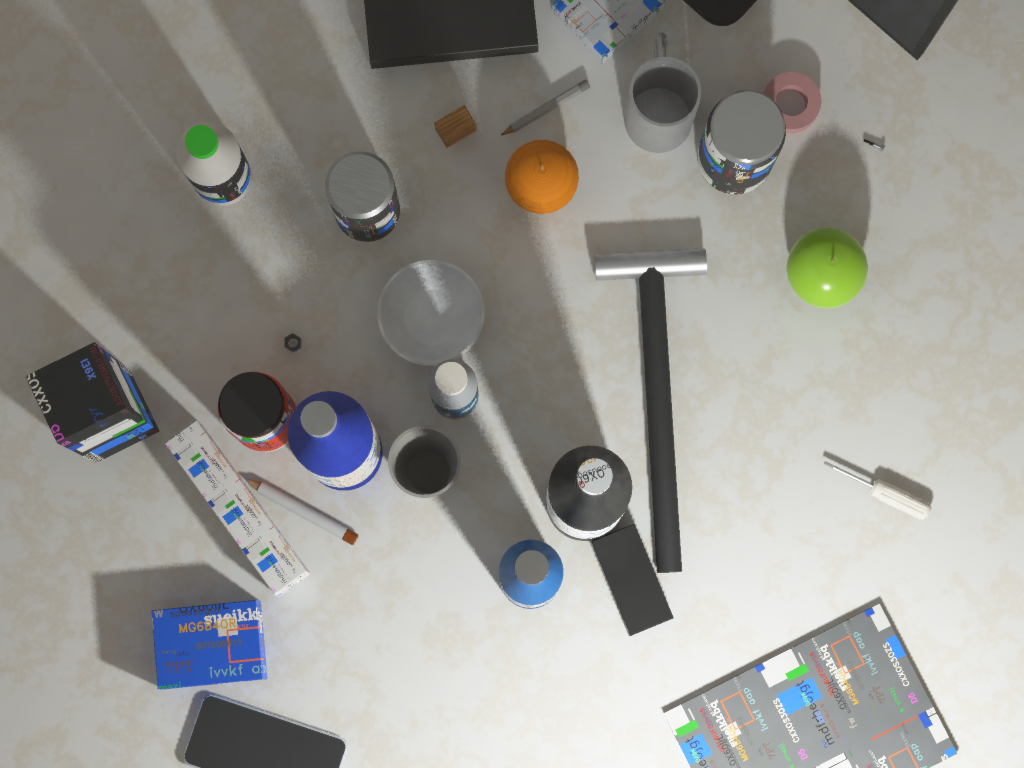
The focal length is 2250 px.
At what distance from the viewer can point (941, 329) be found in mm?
2251

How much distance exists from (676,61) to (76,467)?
71.2cm

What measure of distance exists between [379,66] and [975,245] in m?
0.626

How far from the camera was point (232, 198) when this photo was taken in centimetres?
224.6

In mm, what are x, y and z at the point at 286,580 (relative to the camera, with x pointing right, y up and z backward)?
(-217, -189, -2173)

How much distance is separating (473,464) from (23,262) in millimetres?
495

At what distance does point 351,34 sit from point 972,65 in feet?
2.069

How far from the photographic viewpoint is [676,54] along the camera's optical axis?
2.287 metres

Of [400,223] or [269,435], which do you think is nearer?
[269,435]

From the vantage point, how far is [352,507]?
2229 millimetres

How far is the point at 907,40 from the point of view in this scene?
84.92 inches

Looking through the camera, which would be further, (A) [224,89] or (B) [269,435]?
(A) [224,89]

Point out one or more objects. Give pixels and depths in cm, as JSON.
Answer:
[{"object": "bottle", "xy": [588, 492], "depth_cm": 193.2}, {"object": "can", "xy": [363, 196], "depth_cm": 214.5}]

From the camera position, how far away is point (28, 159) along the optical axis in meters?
2.275

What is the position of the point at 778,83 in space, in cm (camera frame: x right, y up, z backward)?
(26.8, 30.2, -226.4)

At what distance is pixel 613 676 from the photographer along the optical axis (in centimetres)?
220.7

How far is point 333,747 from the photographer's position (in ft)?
7.188
